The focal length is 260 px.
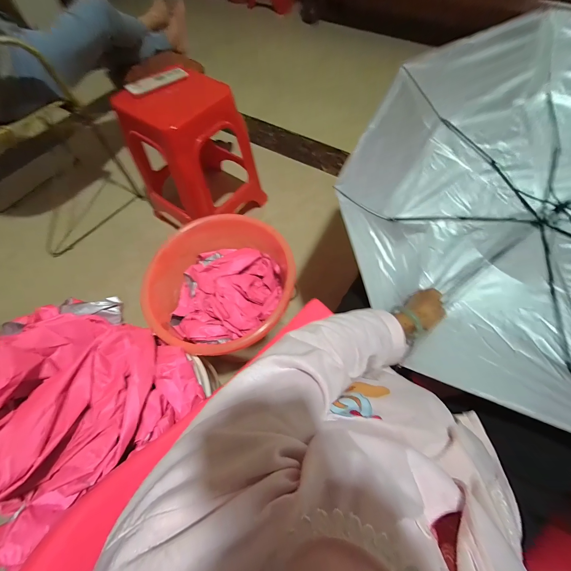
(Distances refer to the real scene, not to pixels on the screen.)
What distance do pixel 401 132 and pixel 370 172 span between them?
116 millimetres

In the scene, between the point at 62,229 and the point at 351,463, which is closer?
the point at 351,463

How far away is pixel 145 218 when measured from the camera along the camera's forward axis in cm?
113.6

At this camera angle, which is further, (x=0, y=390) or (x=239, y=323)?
(x=239, y=323)

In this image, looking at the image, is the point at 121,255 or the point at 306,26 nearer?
the point at 121,255

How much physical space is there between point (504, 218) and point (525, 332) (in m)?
0.269

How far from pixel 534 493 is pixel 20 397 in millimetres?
814

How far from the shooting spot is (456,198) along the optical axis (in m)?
0.628

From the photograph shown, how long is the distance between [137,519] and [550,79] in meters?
1.066

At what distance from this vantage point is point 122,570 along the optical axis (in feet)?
0.412

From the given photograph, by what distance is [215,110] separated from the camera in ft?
2.608

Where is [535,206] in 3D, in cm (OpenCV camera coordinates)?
(58.0, -18.5, 60.8)

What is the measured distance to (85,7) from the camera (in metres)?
0.830

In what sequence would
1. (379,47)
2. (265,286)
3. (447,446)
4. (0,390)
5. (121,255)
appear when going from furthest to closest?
(379,47)
(121,255)
(265,286)
(0,390)
(447,446)

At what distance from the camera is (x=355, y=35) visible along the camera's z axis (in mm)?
1884

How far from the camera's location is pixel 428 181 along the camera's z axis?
2.100 ft

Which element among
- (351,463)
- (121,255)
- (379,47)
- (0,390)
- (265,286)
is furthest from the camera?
(379,47)

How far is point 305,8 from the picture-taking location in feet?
6.137

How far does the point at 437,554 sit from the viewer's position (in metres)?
0.198

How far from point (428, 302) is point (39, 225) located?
61.97 inches

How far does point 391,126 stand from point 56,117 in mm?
1404

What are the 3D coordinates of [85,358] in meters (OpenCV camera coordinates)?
(-0.357, 0.130, 0.467)

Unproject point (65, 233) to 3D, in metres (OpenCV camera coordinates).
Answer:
(-0.966, -0.226, 1.148)
